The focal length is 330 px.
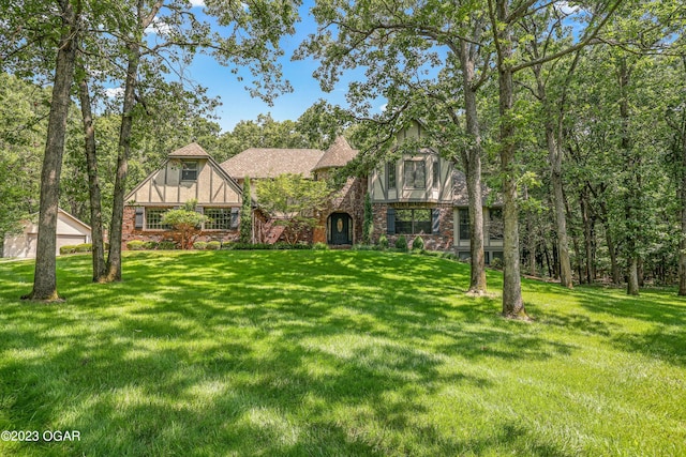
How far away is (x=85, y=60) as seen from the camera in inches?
356

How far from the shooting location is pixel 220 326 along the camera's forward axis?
17.0 ft

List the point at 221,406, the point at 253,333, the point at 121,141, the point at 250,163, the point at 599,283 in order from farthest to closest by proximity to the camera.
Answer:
the point at 250,163
the point at 599,283
the point at 121,141
the point at 253,333
the point at 221,406

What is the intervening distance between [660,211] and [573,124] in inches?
220

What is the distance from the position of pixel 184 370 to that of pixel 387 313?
167 inches

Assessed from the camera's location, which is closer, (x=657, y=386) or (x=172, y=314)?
(x=657, y=386)

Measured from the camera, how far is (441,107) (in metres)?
10.8

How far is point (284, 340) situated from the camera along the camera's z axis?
465 centimetres

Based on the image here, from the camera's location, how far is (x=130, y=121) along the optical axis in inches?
389

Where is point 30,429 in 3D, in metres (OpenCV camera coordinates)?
(-2.30, 1.48, 2.44)

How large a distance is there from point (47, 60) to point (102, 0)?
4364 millimetres

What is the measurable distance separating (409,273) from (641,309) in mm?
6563

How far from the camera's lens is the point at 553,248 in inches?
985

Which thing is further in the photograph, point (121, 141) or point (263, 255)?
point (263, 255)

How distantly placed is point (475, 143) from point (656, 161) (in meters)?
11.3

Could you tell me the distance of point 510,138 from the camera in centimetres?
690

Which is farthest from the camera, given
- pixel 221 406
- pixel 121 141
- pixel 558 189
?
pixel 558 189

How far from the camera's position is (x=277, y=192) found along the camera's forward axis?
65.7 ft

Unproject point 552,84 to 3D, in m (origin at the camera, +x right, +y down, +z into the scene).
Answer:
(9.22, -6.37, 14.58)

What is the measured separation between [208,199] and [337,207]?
8.56 meters

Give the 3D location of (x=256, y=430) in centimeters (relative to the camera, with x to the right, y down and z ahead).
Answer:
(-65, 153, 251)

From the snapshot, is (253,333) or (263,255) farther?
(263,255)

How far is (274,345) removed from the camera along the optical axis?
14.6ft
